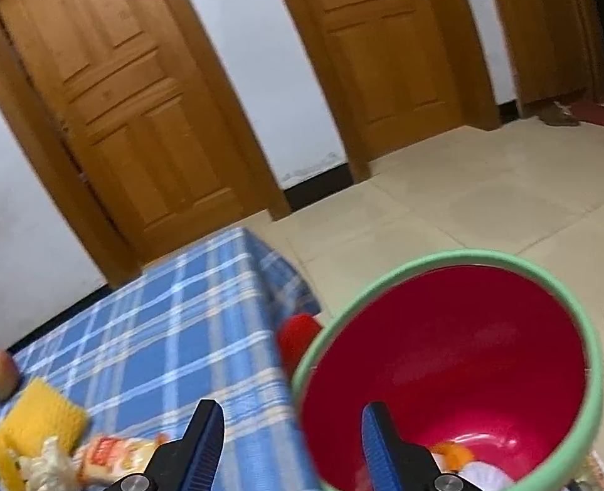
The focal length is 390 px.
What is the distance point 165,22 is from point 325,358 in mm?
1843

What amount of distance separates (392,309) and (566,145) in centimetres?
183.4

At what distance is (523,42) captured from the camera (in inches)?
70.43

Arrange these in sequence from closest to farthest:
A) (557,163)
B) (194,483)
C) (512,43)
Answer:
(194,483) < (557,163) < (512,43)

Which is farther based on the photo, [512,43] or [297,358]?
[512,43]

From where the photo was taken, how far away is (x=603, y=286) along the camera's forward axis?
2.730ft

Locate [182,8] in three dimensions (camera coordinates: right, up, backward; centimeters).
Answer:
(-49.8, 104.9, -139.5)

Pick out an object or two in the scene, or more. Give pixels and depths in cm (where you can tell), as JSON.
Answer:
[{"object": "packet", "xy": [117, 455], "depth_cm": 22.0}, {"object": "net", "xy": [39, 417]}]

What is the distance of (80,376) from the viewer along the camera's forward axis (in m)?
0.368

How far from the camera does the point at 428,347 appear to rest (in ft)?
1.215

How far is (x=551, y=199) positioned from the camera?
1.257 metres

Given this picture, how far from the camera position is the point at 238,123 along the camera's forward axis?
5.523 ft

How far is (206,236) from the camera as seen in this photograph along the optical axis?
6.813ft

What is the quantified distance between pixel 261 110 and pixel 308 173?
0.388m

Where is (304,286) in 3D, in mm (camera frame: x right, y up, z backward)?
(4, -60, -567)

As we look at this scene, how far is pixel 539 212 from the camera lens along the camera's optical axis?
3.992 ft

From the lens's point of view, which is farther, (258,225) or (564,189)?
(258,225)

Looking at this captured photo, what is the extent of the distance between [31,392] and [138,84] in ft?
5.860
